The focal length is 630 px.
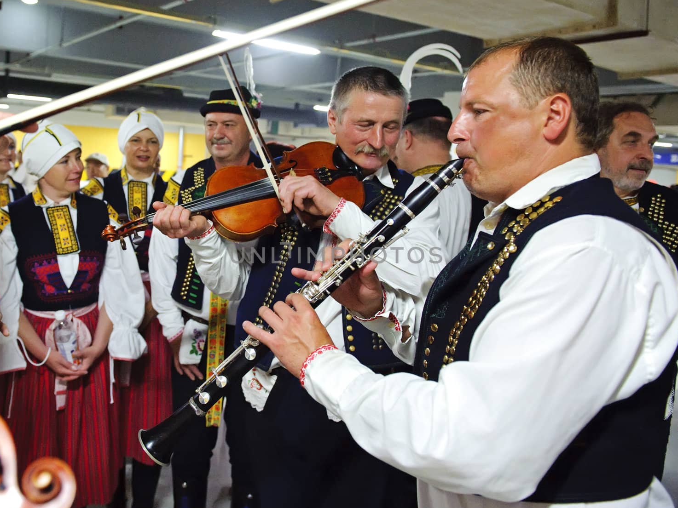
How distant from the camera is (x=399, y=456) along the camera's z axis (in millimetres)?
1002

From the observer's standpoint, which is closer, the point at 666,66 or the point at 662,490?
the point at 662,490

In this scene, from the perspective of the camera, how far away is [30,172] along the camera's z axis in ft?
9.49

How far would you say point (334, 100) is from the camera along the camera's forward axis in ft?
7.23

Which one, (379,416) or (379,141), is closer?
(379,416)

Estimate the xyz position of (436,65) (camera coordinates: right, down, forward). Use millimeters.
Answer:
(1340, -2586, 8685)

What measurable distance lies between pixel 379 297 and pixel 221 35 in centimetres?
631

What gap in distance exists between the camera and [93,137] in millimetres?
17292

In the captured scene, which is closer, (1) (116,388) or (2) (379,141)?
(2) (379,141)

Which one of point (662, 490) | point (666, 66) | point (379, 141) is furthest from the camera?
point (666, 66)

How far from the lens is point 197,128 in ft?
62.4

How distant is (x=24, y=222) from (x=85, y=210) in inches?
11.2

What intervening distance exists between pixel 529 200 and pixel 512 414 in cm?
45

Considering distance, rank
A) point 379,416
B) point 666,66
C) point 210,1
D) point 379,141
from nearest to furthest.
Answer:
point 379,416 → point 379,141 → point 666,66 → point 210,1

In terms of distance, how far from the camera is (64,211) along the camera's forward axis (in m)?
2.81

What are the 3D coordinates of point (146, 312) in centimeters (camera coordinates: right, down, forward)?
(-97, 29, 316)

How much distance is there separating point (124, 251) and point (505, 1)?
2803mm

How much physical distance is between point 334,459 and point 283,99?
13353 mm

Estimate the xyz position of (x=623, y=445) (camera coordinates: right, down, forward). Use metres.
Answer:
(0.49, 0.33, 1.10)

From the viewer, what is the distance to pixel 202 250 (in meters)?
2.10

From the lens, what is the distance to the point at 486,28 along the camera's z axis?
4.65 meters

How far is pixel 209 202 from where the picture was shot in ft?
6.75

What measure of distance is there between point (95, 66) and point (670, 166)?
1830cm
